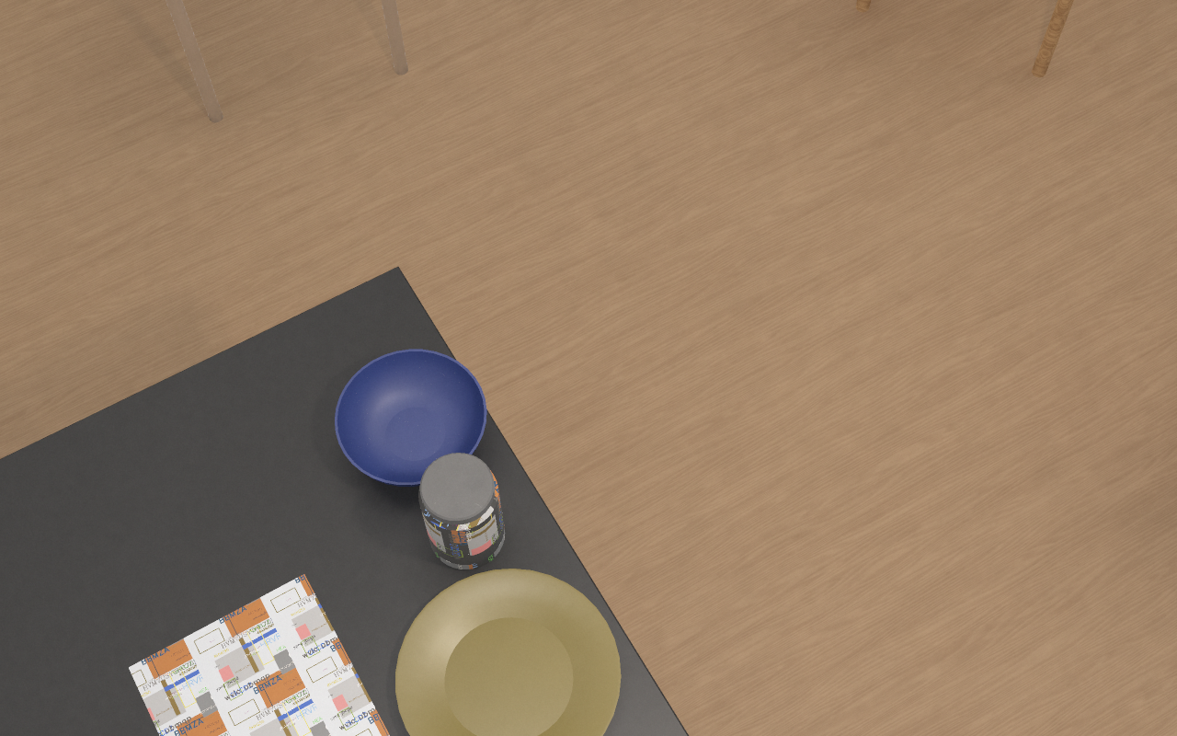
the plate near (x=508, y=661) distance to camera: 1.66 m
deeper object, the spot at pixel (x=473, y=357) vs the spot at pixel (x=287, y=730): the spot at pixel (x=473, y=357)
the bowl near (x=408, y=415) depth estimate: 1.80 m
